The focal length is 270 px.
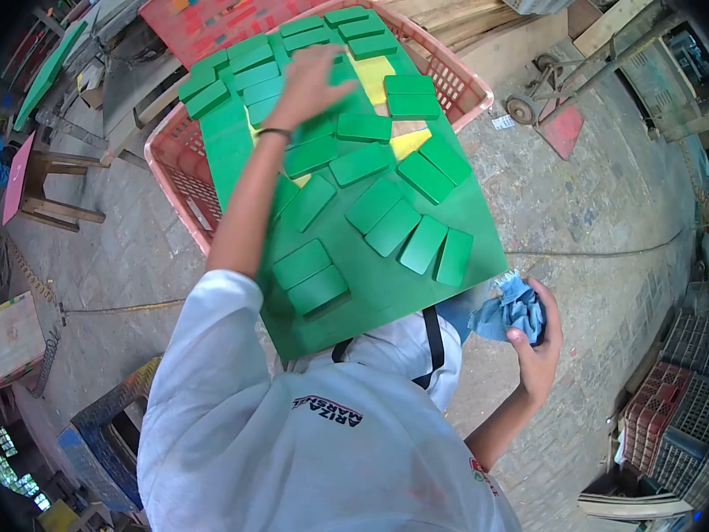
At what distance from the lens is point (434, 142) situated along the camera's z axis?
384 mm

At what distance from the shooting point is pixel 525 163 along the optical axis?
774 millimetres

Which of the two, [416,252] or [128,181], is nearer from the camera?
[416,252]

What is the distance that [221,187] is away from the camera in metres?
0.397

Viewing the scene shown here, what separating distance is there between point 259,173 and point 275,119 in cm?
7.2

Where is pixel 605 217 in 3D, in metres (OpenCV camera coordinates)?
(1.082, -0.219, 0.786)

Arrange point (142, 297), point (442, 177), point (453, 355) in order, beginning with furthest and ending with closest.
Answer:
1. point (142, 297)
2. point (453, 355)
3. point (442, 177)

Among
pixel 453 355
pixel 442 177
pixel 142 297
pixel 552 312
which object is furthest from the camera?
pixel 142 297

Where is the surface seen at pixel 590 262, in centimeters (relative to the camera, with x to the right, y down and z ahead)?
(93.9, -2.1, 78.6)

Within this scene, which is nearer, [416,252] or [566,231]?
[416,252]

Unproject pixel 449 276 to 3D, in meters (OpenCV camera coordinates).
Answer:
(0.140, 0.016, 0.385)

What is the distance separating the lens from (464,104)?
0.472 meters

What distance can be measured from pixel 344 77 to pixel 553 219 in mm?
844

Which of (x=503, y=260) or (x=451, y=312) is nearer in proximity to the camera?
(x=503, y=260)

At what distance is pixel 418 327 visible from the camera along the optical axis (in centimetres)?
47.8

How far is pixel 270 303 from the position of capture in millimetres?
400

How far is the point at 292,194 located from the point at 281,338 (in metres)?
0.221

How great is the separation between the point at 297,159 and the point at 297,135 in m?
0.040

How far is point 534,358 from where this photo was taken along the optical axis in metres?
0.240

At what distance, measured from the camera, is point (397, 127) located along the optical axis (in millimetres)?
397

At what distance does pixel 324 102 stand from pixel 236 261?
0.215 m

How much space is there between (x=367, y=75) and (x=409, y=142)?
0.149 metres

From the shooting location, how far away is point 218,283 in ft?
0.863
